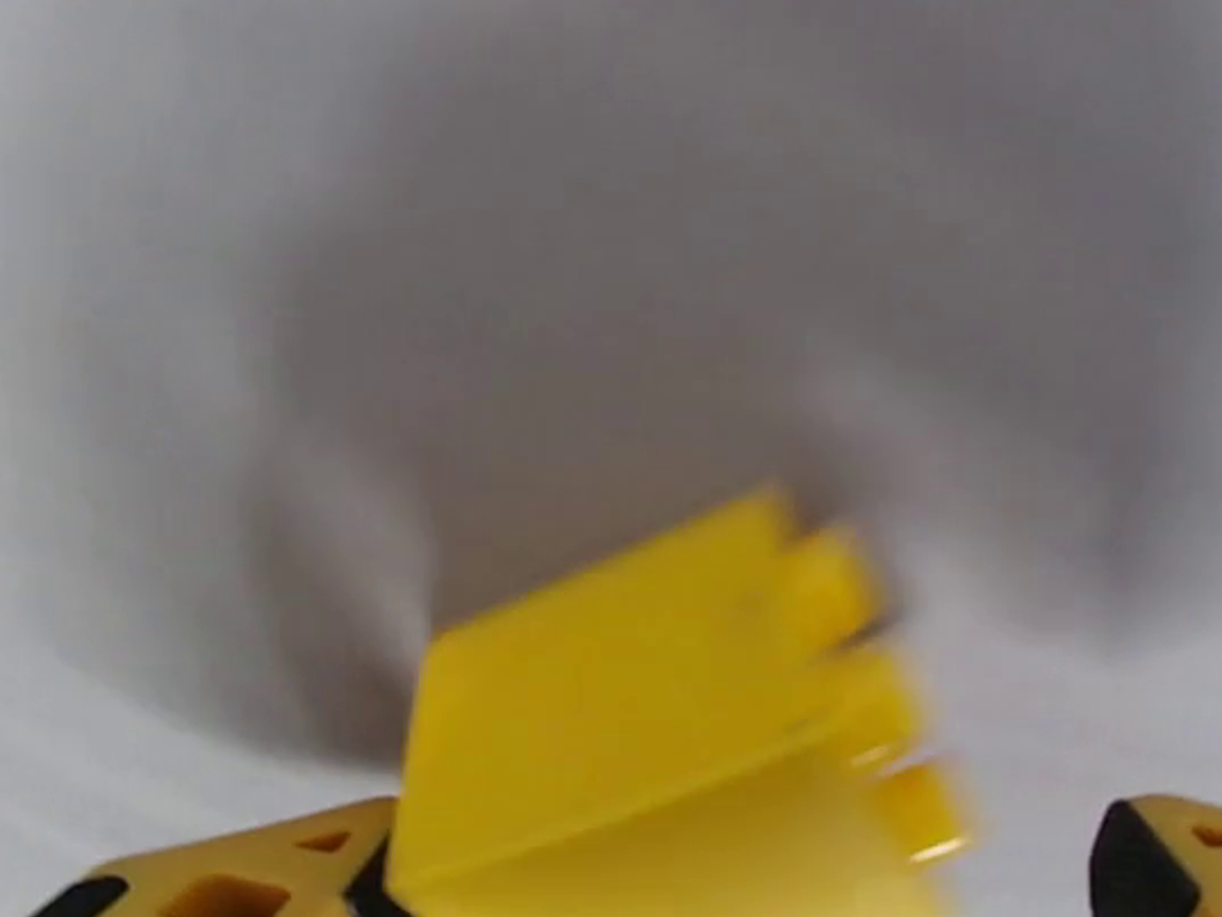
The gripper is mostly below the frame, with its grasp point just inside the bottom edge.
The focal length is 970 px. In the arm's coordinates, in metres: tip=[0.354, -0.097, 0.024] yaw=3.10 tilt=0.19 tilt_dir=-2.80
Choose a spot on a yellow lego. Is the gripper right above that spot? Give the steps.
Yellow lego: at (674, 808)
Where the gripper would land: (762, 878)
Offset right in the image ≈ -0.010 m
Offset up in the image ≈ 0.030 m
Image right, in the arm's axes = (cos(yaw), sin(yaw)) = (cos(3.10), sin(3.10)) = (-0.999, 0.042)
Image up, in the arm's axes = (-sin(yaw), cos(yaw)) = (-0.042, -0.999)
Move = offset right × image right + offset up × image up = -0.010 × (-0.999, 0.042) + 0.030 × (-0.042, -0.999) = (0.009, -0.030) m
New position = tip + move = (0.354, -0.097) + (0.009, -0.030) = (0.363, -0.127) m
Length of the move = √(0.009² + (-0.030)²) = 0.031 m
Lined up (within 0.02 m)? 0.031 ≥ 0.02, so no
